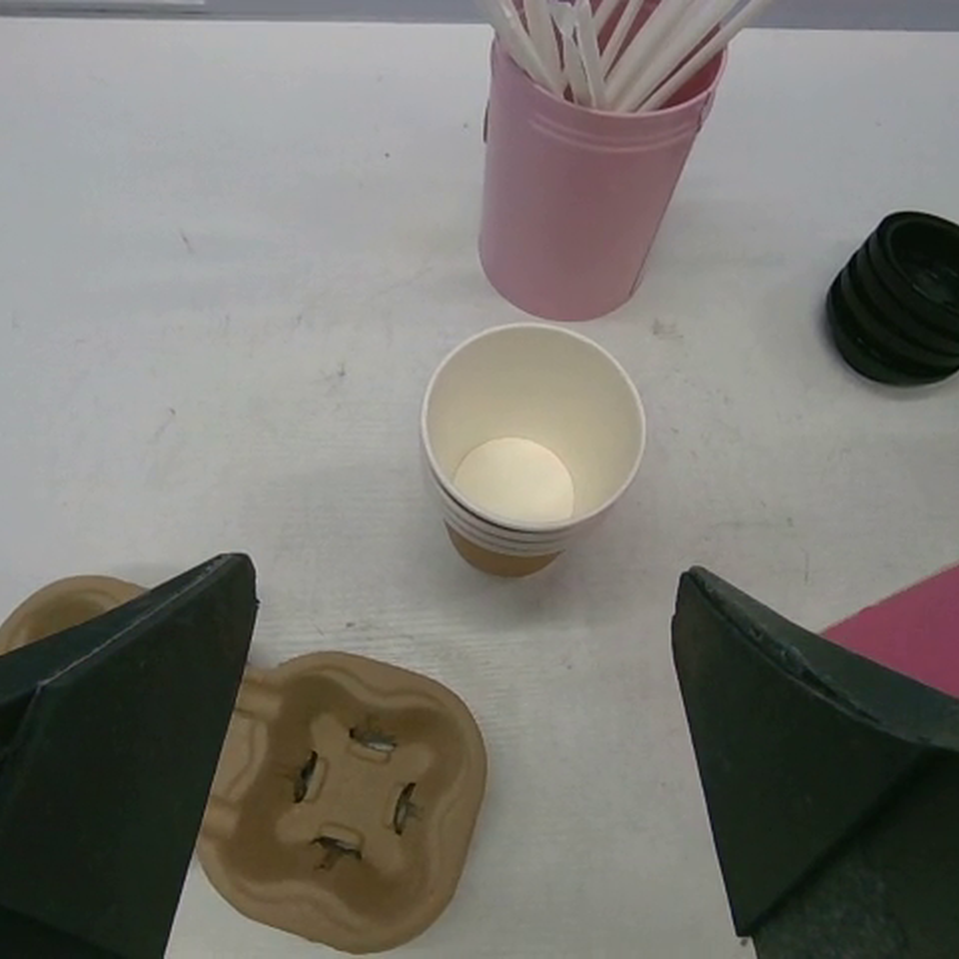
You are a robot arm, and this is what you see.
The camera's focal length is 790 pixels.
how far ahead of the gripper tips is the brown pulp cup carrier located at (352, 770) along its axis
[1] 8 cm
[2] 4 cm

[2]

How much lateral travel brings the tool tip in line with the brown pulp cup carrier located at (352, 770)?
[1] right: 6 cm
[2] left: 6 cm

[2]

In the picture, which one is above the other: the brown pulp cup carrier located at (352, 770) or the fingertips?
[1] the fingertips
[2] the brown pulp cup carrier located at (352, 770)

[1]

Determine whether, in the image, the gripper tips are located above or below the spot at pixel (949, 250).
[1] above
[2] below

[2]

